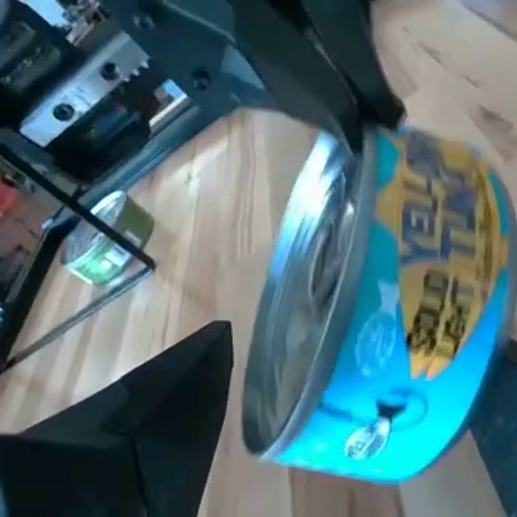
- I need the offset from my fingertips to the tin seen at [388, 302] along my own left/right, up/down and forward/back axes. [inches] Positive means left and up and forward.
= [-0.2, 0.9, -1.0]
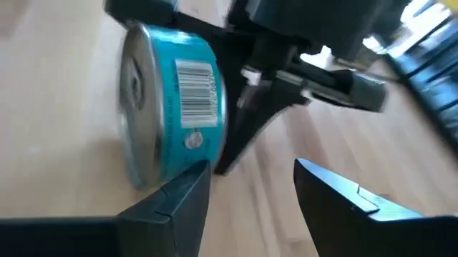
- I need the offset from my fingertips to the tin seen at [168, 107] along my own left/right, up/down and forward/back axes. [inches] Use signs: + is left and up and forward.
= [1.5, 1.2, -0.2]
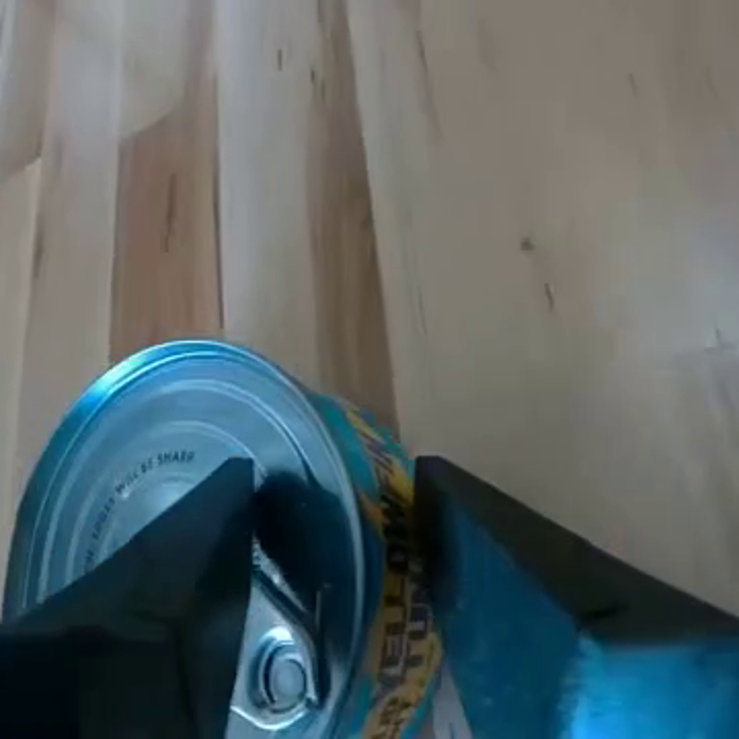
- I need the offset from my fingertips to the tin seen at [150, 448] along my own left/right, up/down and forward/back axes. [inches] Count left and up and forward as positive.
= [1.4, 0.0, 0.6]
